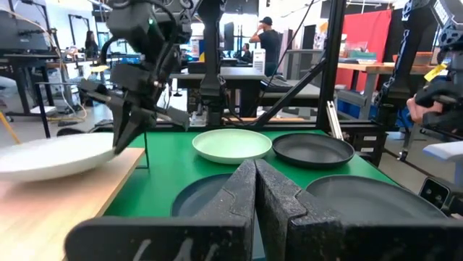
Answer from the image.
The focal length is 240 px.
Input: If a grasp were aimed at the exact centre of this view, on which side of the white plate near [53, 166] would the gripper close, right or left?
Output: Right.
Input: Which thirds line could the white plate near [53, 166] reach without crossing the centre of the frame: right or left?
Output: Left.
